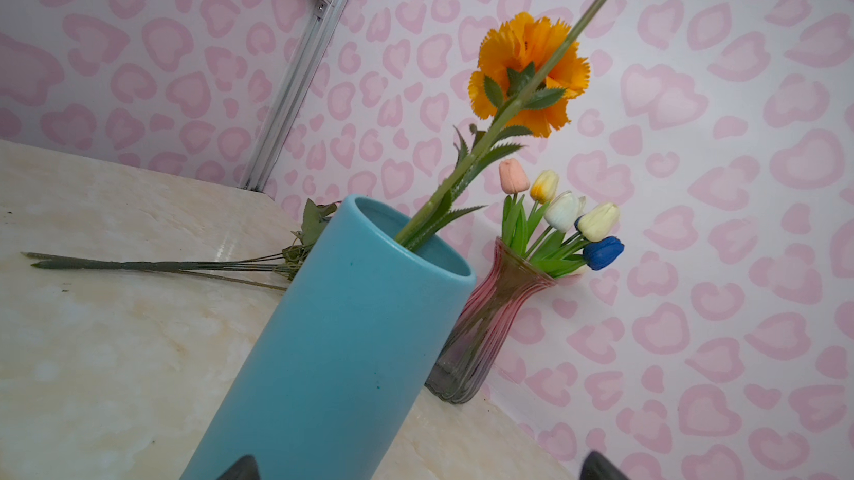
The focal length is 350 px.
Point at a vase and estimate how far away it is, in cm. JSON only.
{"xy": [326, 387], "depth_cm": 14.4}
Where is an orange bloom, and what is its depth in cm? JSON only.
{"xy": [515, 45], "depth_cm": 22.7}
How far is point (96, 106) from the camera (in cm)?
51.6
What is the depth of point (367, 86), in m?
0.682
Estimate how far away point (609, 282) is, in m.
0.533
